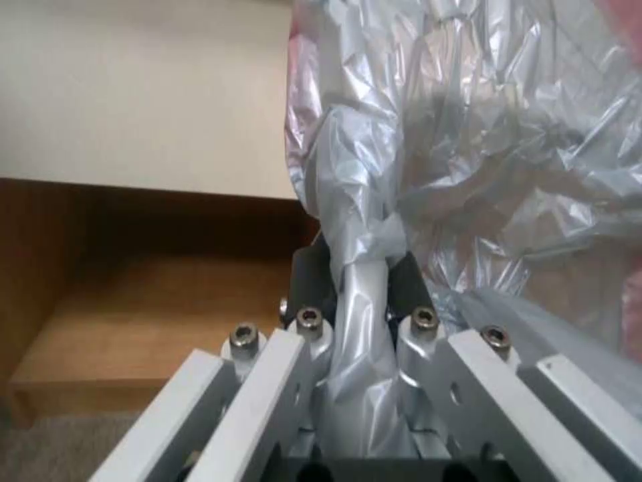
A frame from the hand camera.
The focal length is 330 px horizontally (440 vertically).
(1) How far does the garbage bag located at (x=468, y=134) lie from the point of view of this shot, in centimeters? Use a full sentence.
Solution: The distance between the lens and the garbage bag located at (x=468, y=134) is 13.8 centimeters.
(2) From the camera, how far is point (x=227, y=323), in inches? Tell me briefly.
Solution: Point (x=227, y=323) has a depth from the camera of 18.8 inches.
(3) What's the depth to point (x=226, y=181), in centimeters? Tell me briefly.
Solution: Point (x=226, y=181) appears at a camera distance of 30.4 centimeters.
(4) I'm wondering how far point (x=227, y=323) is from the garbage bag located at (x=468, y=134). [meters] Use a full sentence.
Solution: Between the garbage bag located at (x=468, y=134) and point (x=227, y=323), the distance is 0.413 meters.
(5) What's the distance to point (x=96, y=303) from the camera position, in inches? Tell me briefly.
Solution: The camera sees point (x=96, y=303) at a depth of 18.5 inches.
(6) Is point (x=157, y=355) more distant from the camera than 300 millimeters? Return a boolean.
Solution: True
